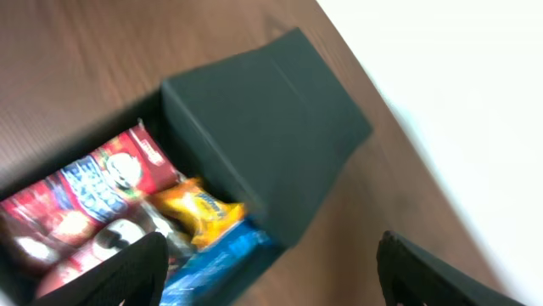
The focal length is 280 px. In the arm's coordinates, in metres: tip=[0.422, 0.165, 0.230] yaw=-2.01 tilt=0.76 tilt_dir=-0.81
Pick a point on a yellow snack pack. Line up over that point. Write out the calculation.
Yellow snack pack: pixel (208, 216)
Spot straight below the gripper: (208, 237)
Error right in the picture: about -0.001 m
Error up in the picture: about 0.018 m
Picture right, in the arm's axes = (cos(yaw), sin(yaw)) = (cos(-2.01), sin(-2.01)) = (-0.425, -0.905)
Picture up, in the arm's axes = (-sin(yaw), cos(yaw)) = (0.905, -0.425)
Move = error right * picture right + error up * picture up = -0.001 * (-0.425, -0.905) + 0.018 * (0.905, -0.425) = (0.017, -0.007) m
Target = tip + move = (0.422, 0.165) + (0.017, -0.007) = (0.439, 0.158) m
Length of the move = sqrt(0.017^2 + (-0.007)^2) = 0.018 m
Lined up already (within 0.02 m)? 0.018 < 0.02, so yes
